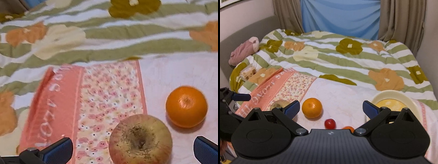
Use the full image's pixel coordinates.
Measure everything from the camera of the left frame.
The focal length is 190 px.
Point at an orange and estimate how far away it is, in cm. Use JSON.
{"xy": [186, 107], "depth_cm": 24.2}
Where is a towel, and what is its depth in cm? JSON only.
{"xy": [91, 102], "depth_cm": 30.9}
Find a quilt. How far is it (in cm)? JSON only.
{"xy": [136, 21], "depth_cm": 79.1}
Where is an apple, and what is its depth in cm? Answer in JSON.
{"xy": [140, 144], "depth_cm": 19.4}
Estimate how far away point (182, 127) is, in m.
0.263
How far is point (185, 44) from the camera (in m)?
0.664
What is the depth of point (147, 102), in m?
0.298
